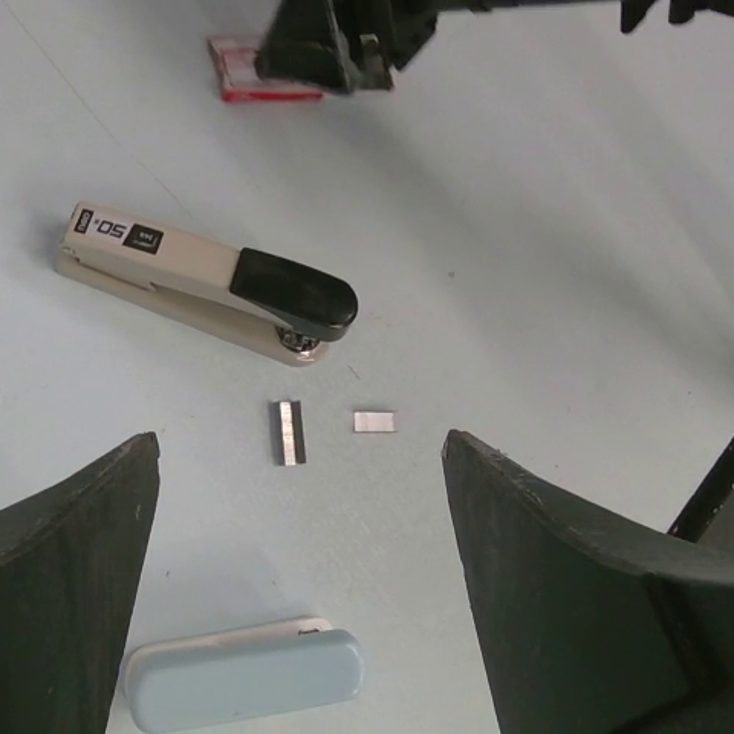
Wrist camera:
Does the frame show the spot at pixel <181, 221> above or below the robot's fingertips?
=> Above.
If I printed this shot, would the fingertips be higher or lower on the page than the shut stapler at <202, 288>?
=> Lower.
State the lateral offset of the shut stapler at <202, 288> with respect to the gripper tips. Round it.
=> Left: 2 inches.
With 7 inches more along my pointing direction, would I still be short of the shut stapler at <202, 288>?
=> No.
